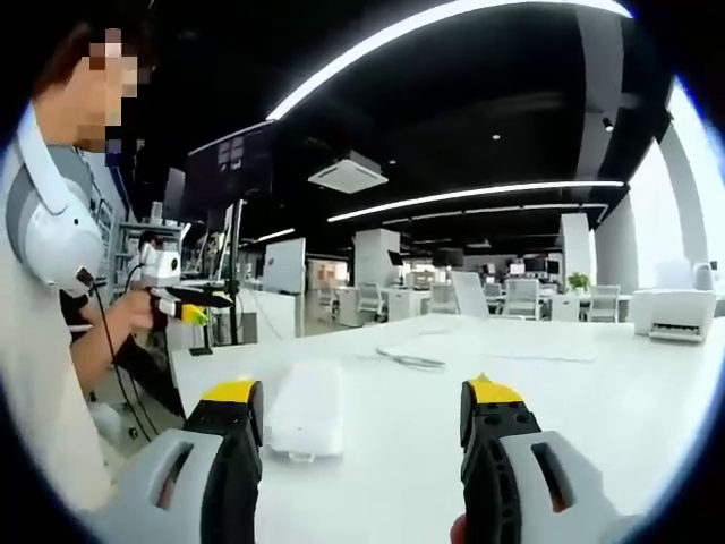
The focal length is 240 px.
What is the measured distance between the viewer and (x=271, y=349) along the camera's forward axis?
0.514 meters

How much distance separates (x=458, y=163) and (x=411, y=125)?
3.910 ft

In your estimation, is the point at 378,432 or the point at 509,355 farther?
the point at 509,355

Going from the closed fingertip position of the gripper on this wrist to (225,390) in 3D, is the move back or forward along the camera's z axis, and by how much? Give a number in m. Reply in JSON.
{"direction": "back", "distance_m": 0.042}

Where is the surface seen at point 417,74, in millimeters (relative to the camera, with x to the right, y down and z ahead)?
(526, -1919, 1617)

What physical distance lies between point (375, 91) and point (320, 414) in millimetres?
2676

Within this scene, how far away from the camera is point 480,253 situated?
204.02 inches

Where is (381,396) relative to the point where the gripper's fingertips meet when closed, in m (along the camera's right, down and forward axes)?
(0.017, 0.120, 0.190)

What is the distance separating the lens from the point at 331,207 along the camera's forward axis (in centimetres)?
512.3

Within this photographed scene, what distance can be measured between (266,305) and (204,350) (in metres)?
1.664

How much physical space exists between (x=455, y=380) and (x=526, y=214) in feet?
19.537

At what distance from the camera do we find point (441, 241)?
542.4 centimetres

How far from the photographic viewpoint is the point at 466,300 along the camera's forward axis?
4.728 feet

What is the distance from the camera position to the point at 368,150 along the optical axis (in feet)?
10.201

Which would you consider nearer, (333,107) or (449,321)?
(449,321)

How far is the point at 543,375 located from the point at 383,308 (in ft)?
12.491

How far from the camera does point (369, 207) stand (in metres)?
4.828

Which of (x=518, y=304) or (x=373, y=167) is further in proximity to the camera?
(x=373, y=167)

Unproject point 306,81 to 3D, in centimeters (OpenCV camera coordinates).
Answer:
(-46.9, -164.9, 147.6)

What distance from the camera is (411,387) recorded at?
0.348 meters

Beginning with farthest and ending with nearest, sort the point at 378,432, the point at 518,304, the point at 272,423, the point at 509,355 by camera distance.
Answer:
the point at 518,304 → the point at 509,355 → the point at 378,432 → the point at 272,423

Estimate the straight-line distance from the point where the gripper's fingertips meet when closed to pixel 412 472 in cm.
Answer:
12.5

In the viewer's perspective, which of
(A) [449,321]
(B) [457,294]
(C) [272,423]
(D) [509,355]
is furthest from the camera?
(B) [457,294]

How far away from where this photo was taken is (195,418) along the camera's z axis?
62 mm

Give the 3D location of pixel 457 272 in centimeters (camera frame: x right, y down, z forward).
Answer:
(63.4, -2.4, 150.7)

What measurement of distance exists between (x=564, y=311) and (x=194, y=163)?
3.747 meters

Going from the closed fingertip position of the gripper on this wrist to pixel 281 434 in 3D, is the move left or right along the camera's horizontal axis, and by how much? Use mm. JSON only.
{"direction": "left", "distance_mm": 79}
